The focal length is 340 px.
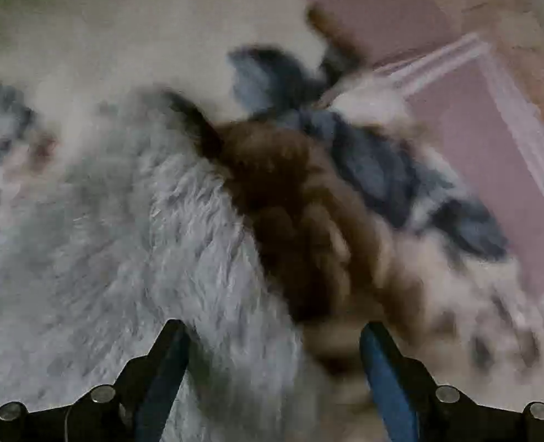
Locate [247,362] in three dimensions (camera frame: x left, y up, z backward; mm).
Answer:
(8, -47, -105)

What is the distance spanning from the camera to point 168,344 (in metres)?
0.092

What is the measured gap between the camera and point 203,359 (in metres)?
0.106

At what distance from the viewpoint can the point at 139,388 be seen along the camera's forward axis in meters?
0.071

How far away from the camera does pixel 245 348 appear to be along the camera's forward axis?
10.6cm

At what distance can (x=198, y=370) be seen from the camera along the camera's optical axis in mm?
106

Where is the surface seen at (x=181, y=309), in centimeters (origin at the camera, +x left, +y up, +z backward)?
(3.1, -3.0, -11.0)

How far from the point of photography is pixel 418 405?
64 millimetres

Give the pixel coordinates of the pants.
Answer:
(144, 262)

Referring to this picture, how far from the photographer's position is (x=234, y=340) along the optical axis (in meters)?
0.105

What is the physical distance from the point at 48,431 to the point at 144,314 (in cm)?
6.0

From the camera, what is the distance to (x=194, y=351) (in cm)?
10.6
